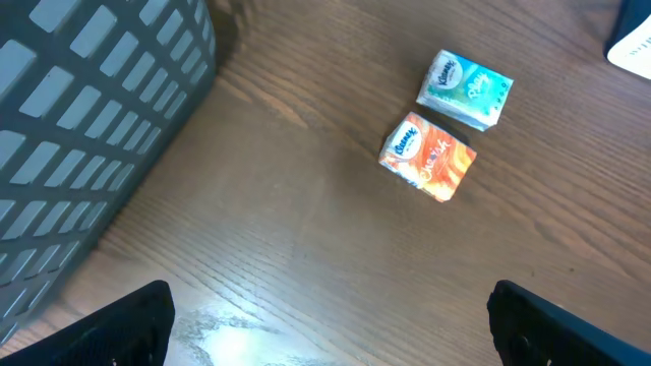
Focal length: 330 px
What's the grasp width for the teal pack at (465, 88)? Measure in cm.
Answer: 5.3 cm
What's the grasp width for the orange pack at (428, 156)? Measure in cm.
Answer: 7.6 cm
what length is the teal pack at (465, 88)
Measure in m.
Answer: 0.077 m
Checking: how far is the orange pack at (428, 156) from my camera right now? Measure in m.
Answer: 0.299 m
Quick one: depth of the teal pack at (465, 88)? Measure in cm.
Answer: 30.6 cm
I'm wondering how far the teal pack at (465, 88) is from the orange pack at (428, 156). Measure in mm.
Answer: 73 mm
